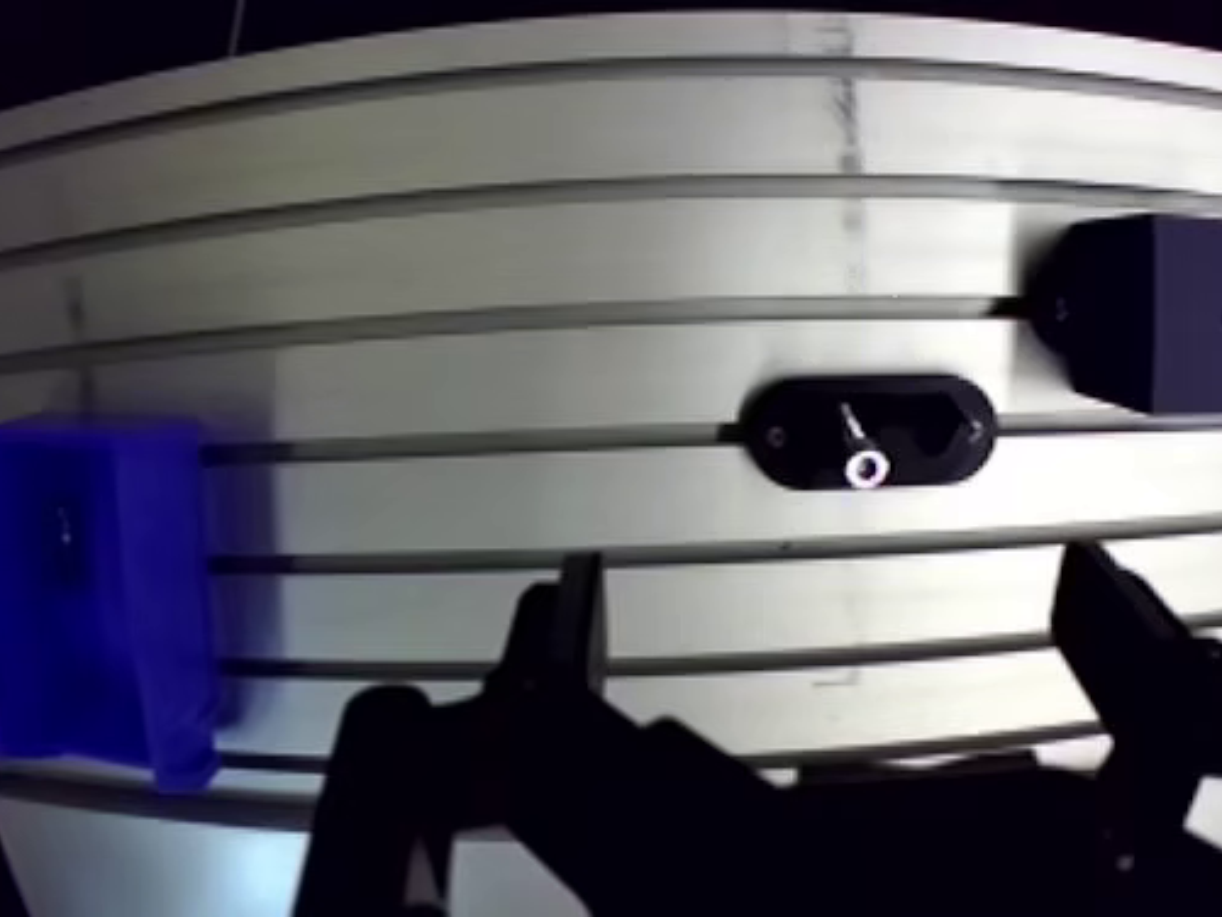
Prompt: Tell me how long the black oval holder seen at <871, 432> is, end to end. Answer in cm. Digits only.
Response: 11

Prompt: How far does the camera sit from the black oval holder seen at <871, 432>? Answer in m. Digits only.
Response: 0.36

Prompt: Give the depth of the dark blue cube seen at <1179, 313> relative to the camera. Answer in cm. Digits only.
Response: 30

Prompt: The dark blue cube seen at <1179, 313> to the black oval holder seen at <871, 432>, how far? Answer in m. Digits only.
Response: 0.13

